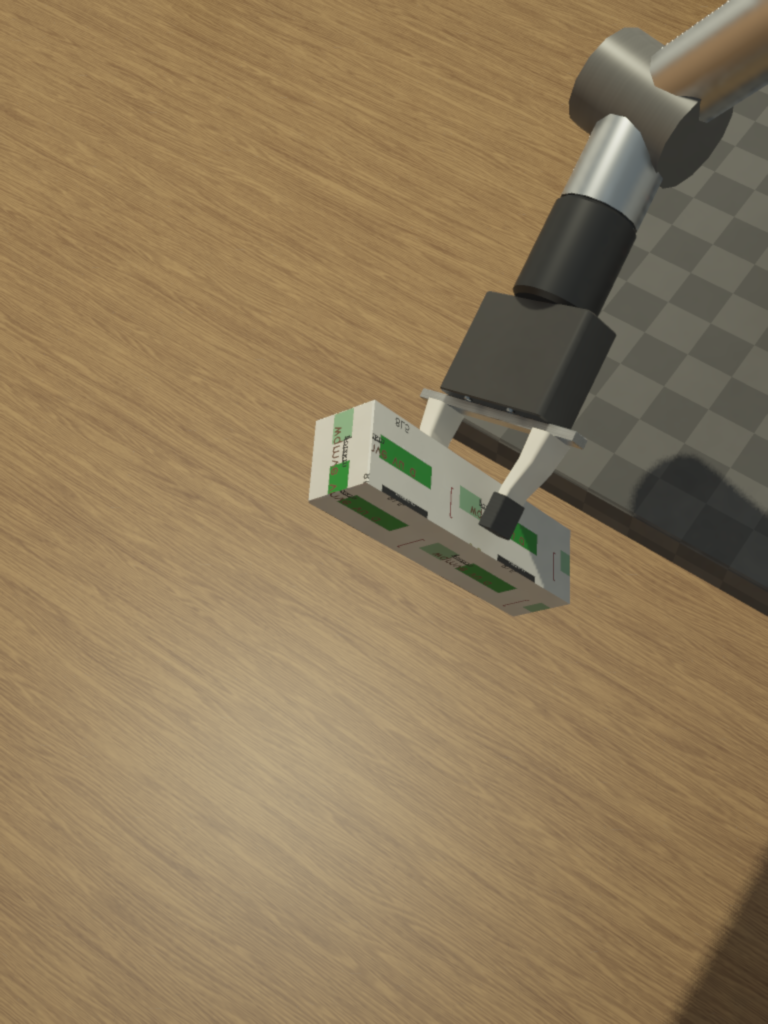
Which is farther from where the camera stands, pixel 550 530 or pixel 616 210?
pixel 550 530

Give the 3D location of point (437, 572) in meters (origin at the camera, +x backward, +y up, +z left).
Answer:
(-0.756, -0.034, -0.030)

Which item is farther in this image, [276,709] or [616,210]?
[276,709]

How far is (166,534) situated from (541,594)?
110.5cm

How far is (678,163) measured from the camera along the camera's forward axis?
29.80 inches

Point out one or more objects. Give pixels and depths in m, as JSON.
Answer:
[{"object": "box", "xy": [435, 510], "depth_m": 0.700}]

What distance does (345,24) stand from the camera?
2375 millimetres

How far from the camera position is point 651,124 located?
2.404ft

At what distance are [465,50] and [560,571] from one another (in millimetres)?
1766

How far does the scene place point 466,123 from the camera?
224.1 cm

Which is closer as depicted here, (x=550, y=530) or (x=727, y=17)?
(x=727, y=17)

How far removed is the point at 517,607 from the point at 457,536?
0.342ft

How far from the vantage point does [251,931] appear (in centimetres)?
152.9

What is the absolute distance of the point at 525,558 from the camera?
0.76 m

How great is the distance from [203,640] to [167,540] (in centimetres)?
16.1

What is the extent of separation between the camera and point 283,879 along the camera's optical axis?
61.47 inches

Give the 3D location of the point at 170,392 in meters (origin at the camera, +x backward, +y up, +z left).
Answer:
(-1.939, 0.173, 0.309)

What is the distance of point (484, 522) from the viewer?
0.71 m
